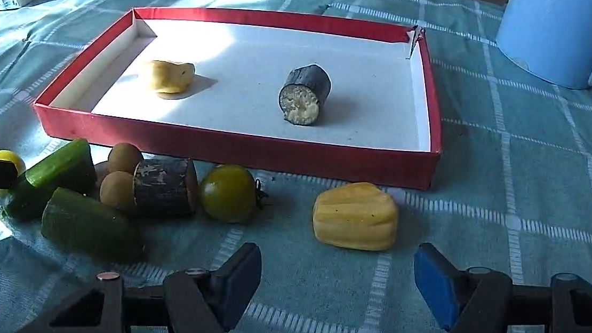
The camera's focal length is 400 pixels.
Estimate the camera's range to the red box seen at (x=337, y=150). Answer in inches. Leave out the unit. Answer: 9.9
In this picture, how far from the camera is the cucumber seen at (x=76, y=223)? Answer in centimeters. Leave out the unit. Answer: 18.8
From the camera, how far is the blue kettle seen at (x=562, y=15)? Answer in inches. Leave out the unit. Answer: 15.6
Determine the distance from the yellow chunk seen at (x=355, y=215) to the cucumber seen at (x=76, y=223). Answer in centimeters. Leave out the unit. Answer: 16.1
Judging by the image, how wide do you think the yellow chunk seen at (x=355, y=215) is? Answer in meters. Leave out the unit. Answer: 0.048
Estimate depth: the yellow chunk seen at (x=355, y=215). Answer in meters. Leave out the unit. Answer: 0.221
